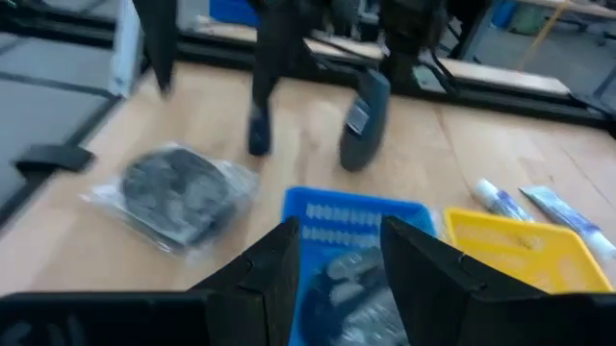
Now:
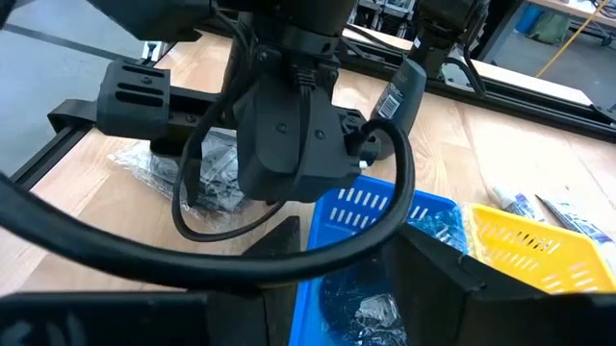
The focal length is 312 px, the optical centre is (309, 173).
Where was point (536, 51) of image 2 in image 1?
[515, 43]
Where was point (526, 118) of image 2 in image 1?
[505, 113]
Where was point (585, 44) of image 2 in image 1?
[563, 32]
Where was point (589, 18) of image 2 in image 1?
[560, 7]
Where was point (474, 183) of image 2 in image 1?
[456, 184]
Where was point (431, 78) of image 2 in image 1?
[405, 83]
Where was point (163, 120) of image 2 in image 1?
moved
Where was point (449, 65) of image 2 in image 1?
[421, 69]
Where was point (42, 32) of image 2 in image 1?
[27, 75]
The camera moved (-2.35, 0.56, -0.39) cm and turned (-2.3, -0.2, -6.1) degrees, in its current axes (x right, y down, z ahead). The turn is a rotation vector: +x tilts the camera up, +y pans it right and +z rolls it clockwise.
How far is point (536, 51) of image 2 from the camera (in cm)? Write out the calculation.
Match in image 1: (515, 43)
Lens distortion: small
With the camera's turn undone = (515, 43) rotated by (2.3, 0.2, 6.1) degrees = (534, 51)
Disparity in x = 534 - 536 = -2 px, too small to triangulate
Depth ≈ 331.7 cm
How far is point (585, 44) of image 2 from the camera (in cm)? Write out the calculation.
Match in image 1: (563, 32)
Lens distortion: small
With the camera's turn undone = (563, 32) rotated by (2.3, 0.2, 6.1) degrees = (584, 45)
Disparity in x = 584 - 585 = -1 px, too small to triangulate
Depth ≈ 395.3 cm
